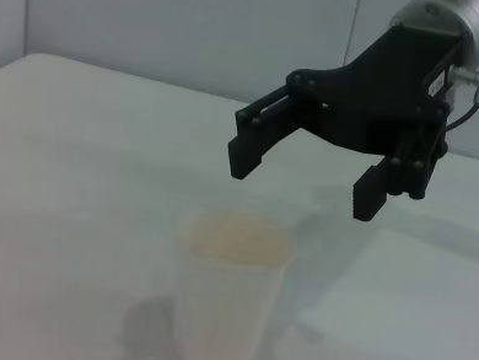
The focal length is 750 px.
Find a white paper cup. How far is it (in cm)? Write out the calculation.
Pixel: (243, 268)
Opposite edges: (177, 287), (275, 295)
Apparent size = sqrt((275 - 177)^2 + (295 - 287)^2) = 98 px
Physical size ≈ 5.7 cm
Depth = focal length * physical size / apparent size = 750 * 5.7 / 98 = 43.6 cm
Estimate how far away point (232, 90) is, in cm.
90.1
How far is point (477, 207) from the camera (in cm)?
76.2
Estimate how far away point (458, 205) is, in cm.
75.5
